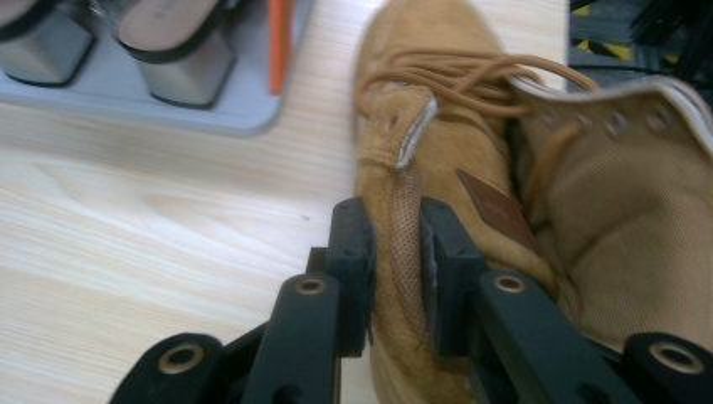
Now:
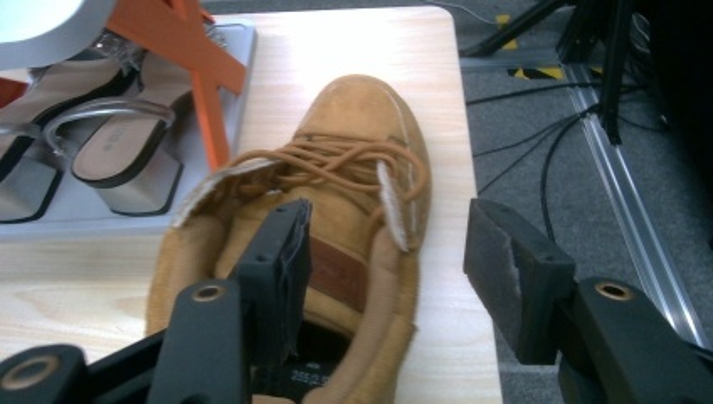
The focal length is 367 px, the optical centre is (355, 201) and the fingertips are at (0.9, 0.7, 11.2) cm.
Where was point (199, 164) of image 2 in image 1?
[254, 60]
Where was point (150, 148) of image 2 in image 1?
[207, 28]
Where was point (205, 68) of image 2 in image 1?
out of view
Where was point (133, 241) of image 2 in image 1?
[170, 134]
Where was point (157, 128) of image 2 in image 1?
[218, 4]
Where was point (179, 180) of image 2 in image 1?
[230, 74]
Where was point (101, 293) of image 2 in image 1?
[129, 183]
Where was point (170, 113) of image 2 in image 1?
out of view
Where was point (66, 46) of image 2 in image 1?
out of view
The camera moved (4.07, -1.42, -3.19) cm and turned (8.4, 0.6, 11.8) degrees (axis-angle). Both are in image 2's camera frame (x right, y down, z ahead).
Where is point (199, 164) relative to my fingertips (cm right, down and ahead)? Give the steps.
Match in image 1: (254, 60)
Lens distortion: small
With the camera's turn undone = (254, 60) rotated by (-8.4, -0.6, -11.8) degrees = (234, 141)
Disparity in x = 234 − 199 = 35 px
Pixels from centre = 234 − 355 = -121 px
Depth = (focal length × move right − pixels from centre × move ahead) / disparity = (367 × 4.07 − (-121) × (-3.19)) / 35 = (1493.69 − 385.99) / 35 = 1107.7 / 35 = 31.6 cm
Right of the camera ≈ -13.6 cm
Down from the camera ≈ -3.2 cm
Offset = (right, down, depth) − fingertips = (-13.6, -3.2, 31.6) − (0.9, 0.7, 11.2) = (-14.5, -3.9, 20.4) cm
If I closed now, would that point be between the fingertips? no
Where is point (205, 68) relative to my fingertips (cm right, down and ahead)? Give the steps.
Match in image 1: out of view, so can't triangulate
Estimated depth ≈ 27.3 cm
Right of the camera = (x − centre x) × depth / focal length = (205 − 355) × 27.3 / 367 = -11.2 cm
Down from the camera = (y − centre y) × depth / focal length = (68 − 201) × 27.3 / 367 = -9.9 cm
Offset = (right, down, depth) − fingertips = (-11.2, -9.9, 27.3) − (0.9, 0.7, 11.2) = (-12.1, -10.6, 16.1) cm
If I closed now, would that point be between the fingertips? no
